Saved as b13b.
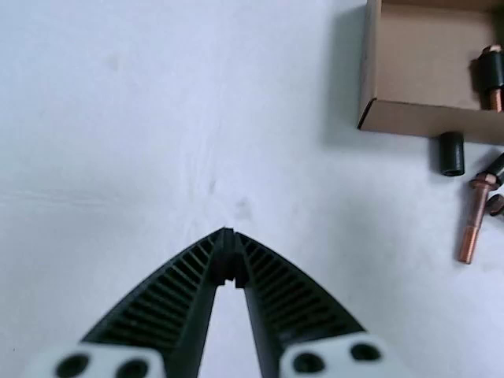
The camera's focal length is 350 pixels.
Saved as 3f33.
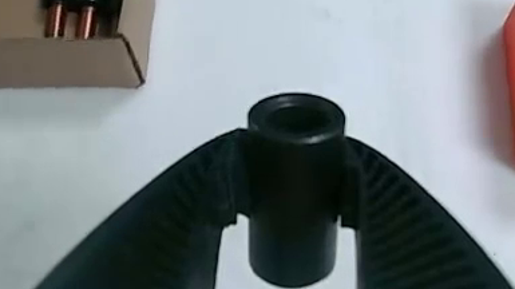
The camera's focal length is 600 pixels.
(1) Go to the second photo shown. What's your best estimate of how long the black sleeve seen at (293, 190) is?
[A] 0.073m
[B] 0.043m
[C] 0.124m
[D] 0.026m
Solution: [B]
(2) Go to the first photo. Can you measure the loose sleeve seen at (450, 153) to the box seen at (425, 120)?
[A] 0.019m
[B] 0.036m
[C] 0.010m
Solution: [B]
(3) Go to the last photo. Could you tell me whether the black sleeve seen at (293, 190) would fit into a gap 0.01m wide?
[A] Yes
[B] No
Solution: [B]
